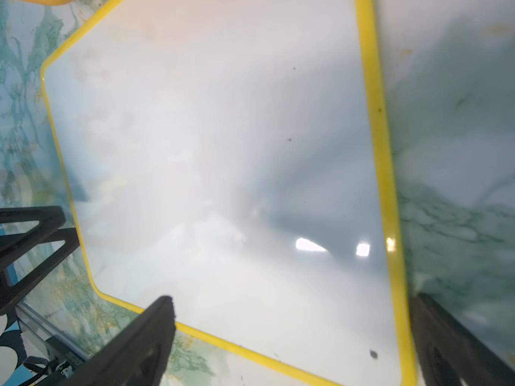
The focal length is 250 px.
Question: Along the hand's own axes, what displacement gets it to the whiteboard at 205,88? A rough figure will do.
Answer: 42 mm left, 63 mm up, 74 mm forward

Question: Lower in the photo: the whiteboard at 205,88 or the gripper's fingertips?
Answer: the gripper's fingertips

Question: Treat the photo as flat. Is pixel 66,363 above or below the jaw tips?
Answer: below

